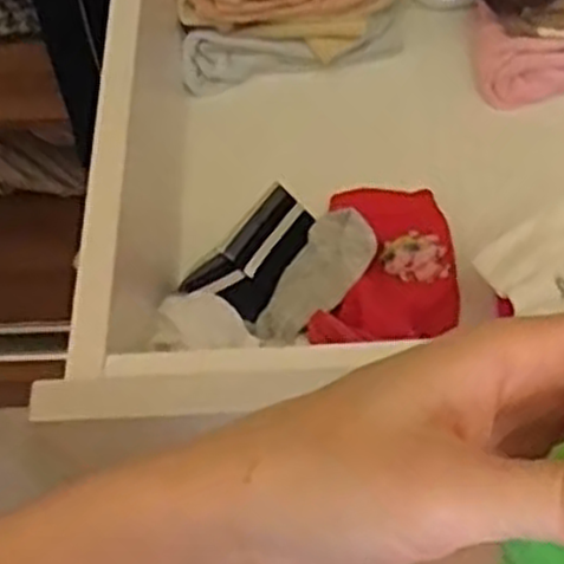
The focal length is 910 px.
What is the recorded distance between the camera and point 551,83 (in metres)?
0.612

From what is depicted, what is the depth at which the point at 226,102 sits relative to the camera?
25.86 inches

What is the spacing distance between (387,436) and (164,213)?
1.403 ft

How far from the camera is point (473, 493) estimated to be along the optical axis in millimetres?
203

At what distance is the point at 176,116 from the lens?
64.9cm

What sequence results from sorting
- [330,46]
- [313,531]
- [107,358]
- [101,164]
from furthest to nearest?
[330,46], [101,164], [107,358], [313,531]

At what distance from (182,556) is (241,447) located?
3.6 cm

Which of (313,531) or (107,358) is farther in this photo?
(107,358)

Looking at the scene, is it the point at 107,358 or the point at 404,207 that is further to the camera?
the point at 404,207

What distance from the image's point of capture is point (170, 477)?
0.759ft

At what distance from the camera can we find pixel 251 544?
227mm

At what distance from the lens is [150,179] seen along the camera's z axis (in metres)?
0.642

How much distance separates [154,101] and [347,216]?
194mm

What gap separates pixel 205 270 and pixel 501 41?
0.832 ft

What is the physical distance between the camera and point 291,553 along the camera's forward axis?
0.731ft

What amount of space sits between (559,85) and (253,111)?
0.215 m

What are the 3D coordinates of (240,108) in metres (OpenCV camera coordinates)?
(-0.029, -0.124, 0.657)

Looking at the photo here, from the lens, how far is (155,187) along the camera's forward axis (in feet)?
2.100

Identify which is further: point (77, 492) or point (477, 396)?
point (77, 492)

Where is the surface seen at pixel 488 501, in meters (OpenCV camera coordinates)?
(0.047, 0.050, 0.202)

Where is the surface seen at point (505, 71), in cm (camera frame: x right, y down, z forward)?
(15.2, -14.3, 61.0)

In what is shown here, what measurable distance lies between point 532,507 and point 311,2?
480mm

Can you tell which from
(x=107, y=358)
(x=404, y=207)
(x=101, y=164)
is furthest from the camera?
(x=404, y=207)
